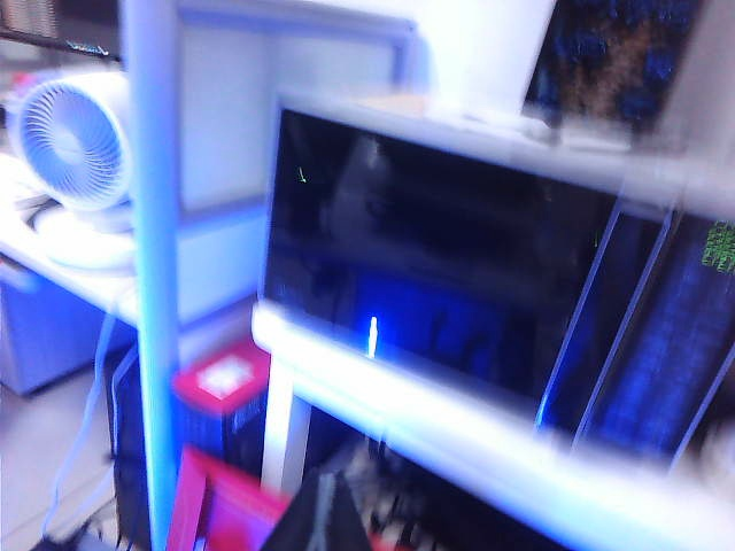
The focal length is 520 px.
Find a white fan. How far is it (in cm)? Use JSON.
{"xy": [67, 125], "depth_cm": 76.8}
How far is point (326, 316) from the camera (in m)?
0.624
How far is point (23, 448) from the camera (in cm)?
121.8
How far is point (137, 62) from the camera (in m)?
0.547
